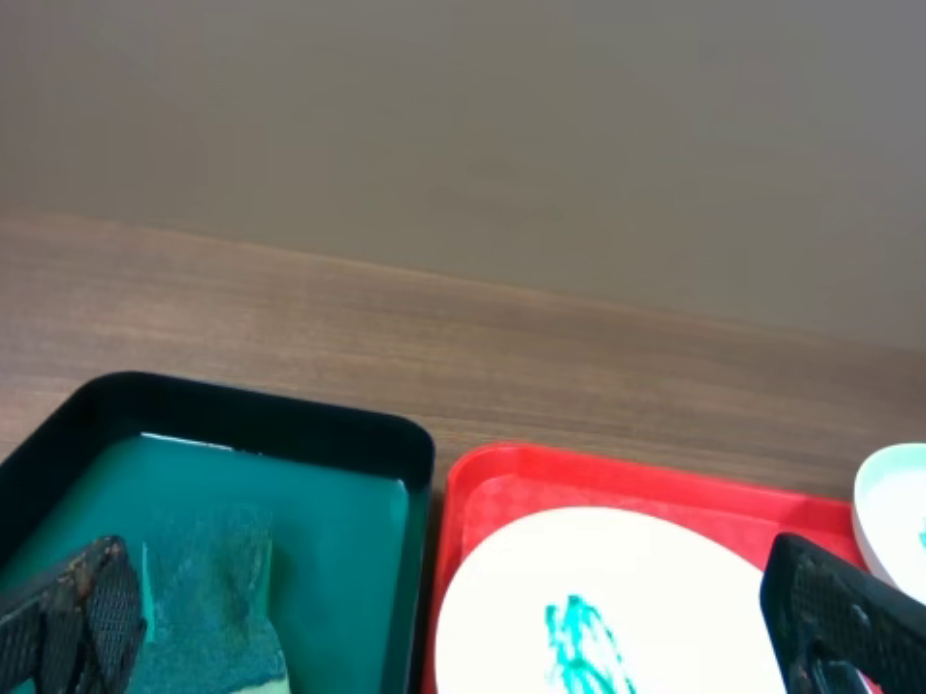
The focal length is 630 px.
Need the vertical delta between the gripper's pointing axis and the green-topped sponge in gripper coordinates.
12 cm down
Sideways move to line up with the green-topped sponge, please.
9 cm left
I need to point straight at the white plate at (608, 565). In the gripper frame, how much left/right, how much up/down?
8 cm right; 17 cm down
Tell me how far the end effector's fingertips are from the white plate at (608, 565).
25 cm
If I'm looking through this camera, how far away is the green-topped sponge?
22 cm
